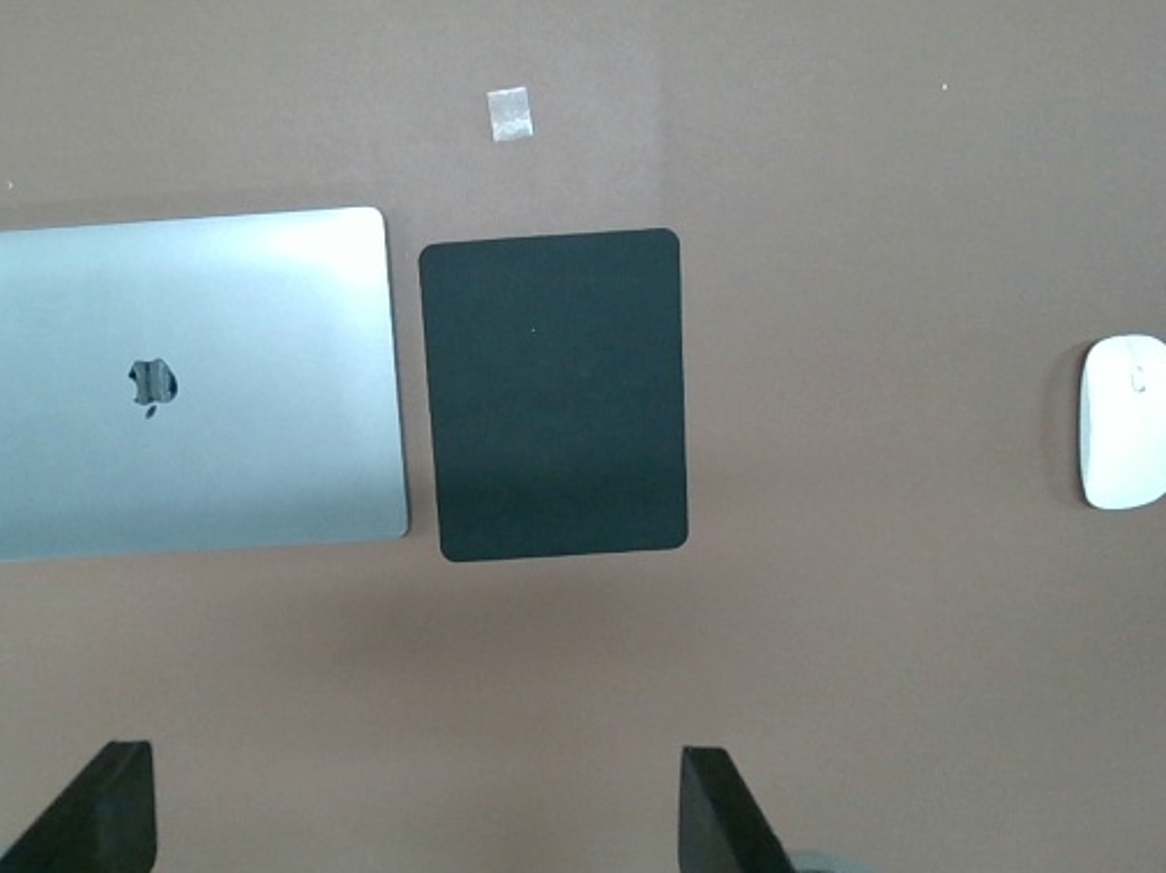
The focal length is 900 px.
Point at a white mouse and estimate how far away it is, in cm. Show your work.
Pixel: (1130, 424)
Endpoints: (1131, 335), (1131, 505)
Span in pixels = 505 - 335 = 170 px
Physical span ≈ 11.1 cm
Depth = focal length * physical span / span in pixels = 900 * 11.1 / 170 = 58.8 cm
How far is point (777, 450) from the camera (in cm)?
58.1
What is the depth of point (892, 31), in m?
0.535
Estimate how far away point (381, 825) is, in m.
0.629
